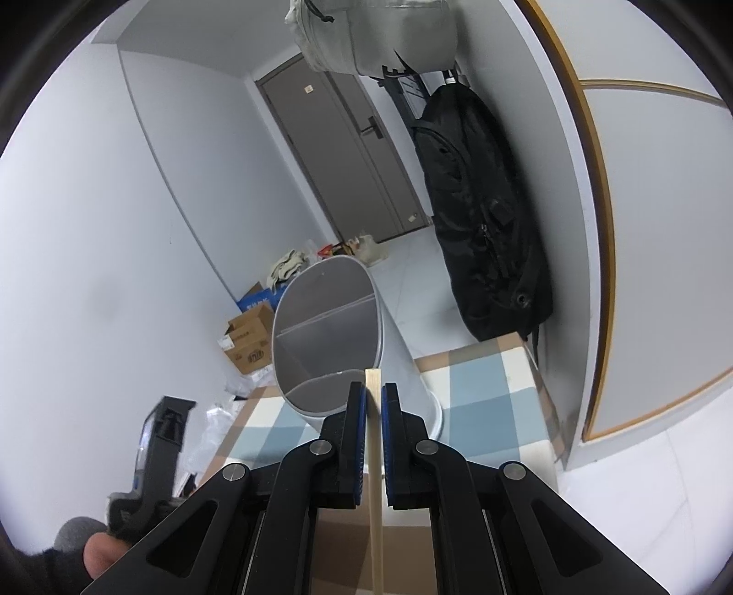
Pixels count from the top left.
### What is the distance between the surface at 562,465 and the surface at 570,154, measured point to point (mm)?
About 601 millimetres apart.

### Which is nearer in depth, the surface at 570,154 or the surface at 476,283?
The surface at 570,154, by the look of it.

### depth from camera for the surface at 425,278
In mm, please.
It's 1482 millimetres away.

